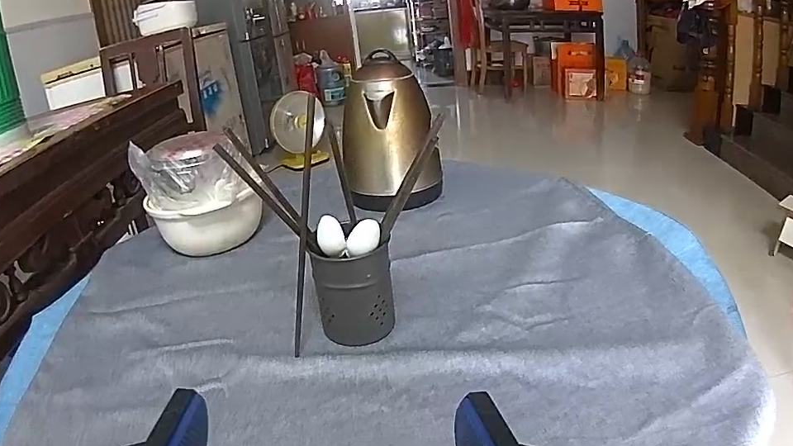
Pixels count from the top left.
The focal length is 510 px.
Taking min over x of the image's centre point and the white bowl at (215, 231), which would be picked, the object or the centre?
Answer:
the object
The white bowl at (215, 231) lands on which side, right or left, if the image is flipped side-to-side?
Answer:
right
